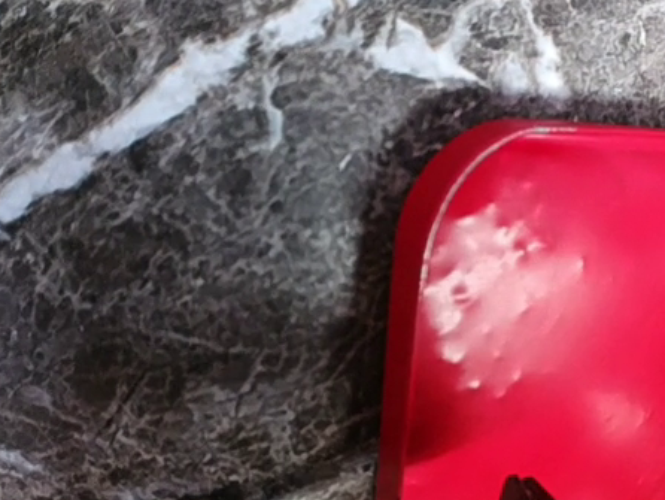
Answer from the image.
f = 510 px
Tell me the distance from the viewpoint to the spot at pixel column 629, row 321. In cm, please. -> 11.7cm
Tell me the distance from the viewpoint to the spot at pixel column 419, row 66. In cm, please. -> 8.0cm
Tell me the distance from the viewpoint to the spot at pixel column 106, row 478. In cm, please. -> 8.5cm
Tell me the distance from the viewpoint to the spot at pixel column 152, row 108. In cm, please. -> 6.9cm
Tell me the distance from the viewpoint to the spot at pixel column 131, row 460. In cm, please. -> 8.6cm
Tell me the distance from the viewpoint to the spot at pixel column 448, row 378. In cm, please. -> 10.0cm
